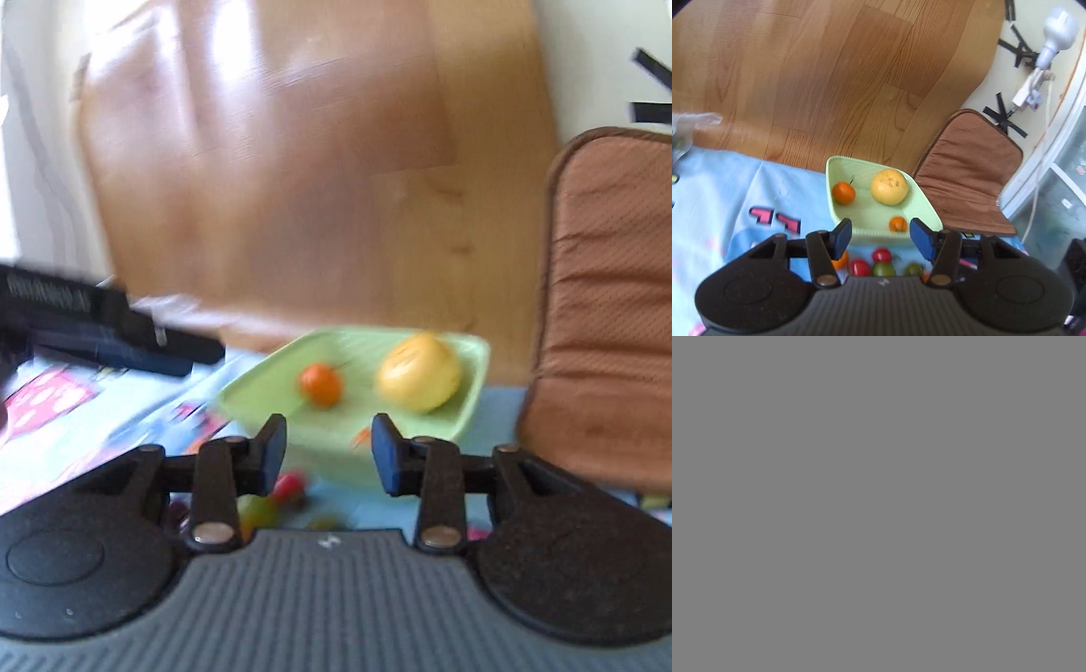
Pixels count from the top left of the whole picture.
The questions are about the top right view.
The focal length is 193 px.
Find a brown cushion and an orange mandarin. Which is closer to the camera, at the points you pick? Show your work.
Brown cushion: at (969, 175), depth ≈ 49.7 cm
Orange mandarin: at (843, 193), depth ≈ 28.8 cm
Depths: 28.8 < 49.7
Closer to the camera: orange mandarin
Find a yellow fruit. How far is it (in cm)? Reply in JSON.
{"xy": [889, 186], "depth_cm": 32.5}
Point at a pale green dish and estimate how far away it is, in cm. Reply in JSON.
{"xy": [920, 204], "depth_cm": 33.8}
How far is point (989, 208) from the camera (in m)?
0.531
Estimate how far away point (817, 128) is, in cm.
35.3
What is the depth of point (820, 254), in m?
0.077
